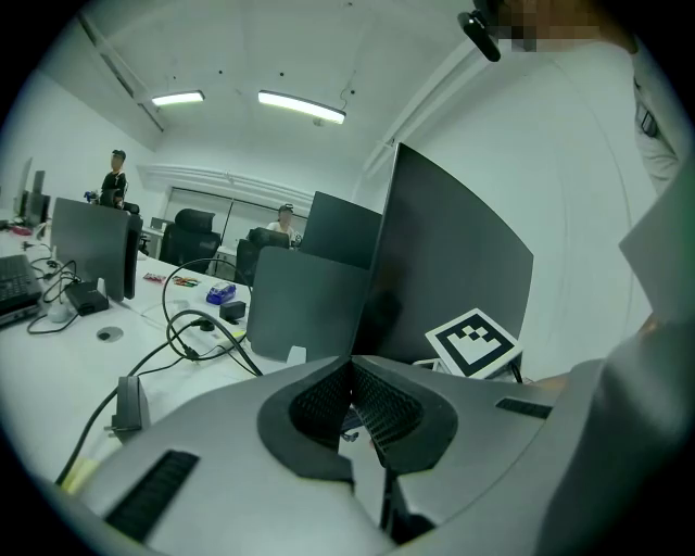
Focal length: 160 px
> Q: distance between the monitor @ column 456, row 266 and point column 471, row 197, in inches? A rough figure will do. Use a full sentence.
The actual distance between the monitor @ column 456, row 266 and point column 471, row 197 is close to 6 inches.
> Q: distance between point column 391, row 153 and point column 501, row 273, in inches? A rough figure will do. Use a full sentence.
The actual distance between point column 391, row 153 and point column 501, row 273 is close to 100 inches.
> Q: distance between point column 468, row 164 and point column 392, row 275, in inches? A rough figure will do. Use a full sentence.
The actual distance between point column 468, row 164 and point column 392, row 275 is close to 62 inches.
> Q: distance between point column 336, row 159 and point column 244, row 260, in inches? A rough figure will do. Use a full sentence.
The actual distance between point column 336, row 159 and point column 244, row 260 is close to 105 inches.
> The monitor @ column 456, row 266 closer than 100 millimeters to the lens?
no
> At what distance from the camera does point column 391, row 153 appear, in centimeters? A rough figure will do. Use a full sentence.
In camera coordinates, point column 391, row 153 has a depth of 206 centimeters.
